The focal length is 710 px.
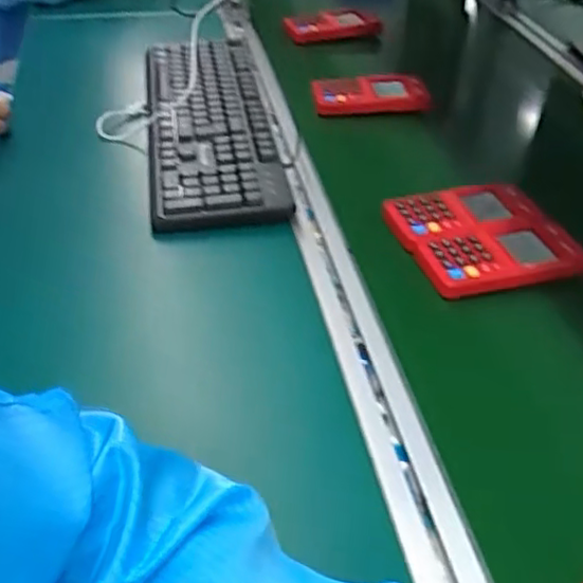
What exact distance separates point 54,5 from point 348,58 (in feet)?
1.605

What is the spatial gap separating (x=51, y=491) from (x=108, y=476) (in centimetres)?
3.3

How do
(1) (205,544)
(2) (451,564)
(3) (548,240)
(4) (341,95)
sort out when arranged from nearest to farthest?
(1) (205,544) → (2) (451,564) → (3) (548,240) → (4) (341,95)

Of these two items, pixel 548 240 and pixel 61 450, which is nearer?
pixel 61 450

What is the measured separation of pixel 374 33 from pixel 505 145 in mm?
269

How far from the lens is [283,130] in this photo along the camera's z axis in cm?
87.8

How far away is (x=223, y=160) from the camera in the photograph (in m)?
0.763

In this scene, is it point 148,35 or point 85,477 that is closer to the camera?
point 85,477

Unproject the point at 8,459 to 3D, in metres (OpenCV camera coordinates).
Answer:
(-0.117, 0.070, 0.283)

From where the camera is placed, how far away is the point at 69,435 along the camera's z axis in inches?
12.41

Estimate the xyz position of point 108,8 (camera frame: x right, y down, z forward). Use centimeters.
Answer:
(-28.7, -43.9, 112.9)

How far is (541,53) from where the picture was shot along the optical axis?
109.9 cm

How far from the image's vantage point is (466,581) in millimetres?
408

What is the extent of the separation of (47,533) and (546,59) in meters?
1.030

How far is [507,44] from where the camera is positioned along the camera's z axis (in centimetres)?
115.0

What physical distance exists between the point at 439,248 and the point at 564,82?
53.6 centimetres

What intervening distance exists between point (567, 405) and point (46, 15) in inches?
42.94

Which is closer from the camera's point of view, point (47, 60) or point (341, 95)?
point (341, 95)

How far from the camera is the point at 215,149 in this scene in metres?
0.779

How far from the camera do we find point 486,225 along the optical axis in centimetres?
67.2

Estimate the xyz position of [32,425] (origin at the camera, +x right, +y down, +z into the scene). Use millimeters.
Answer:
(-114, 59, 302)

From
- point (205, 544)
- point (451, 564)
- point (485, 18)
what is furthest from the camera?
point (485, 18)

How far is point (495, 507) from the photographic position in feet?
4.423
